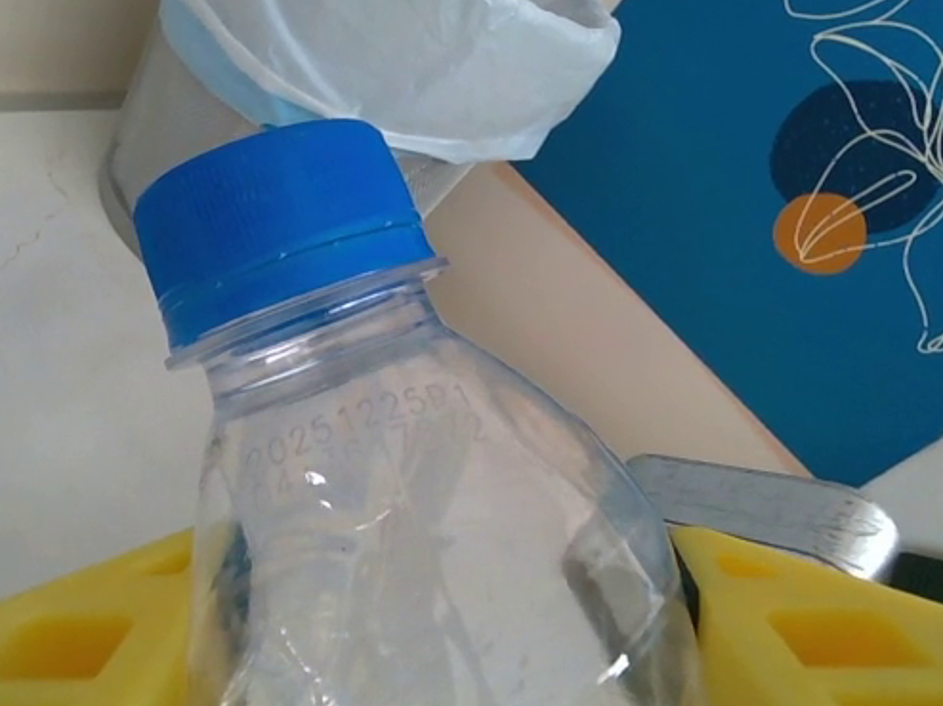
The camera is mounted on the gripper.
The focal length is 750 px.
The blue cap at (285, 212) is roughly sixteen millimetres across.
The true length of the blue cap at (285, 212), not its pixel size, is twenty-seven millimetres.
A string stretched from the bottle at (434, 565) to the blue cap at (285, 212) would measure thirty-five millimetres.
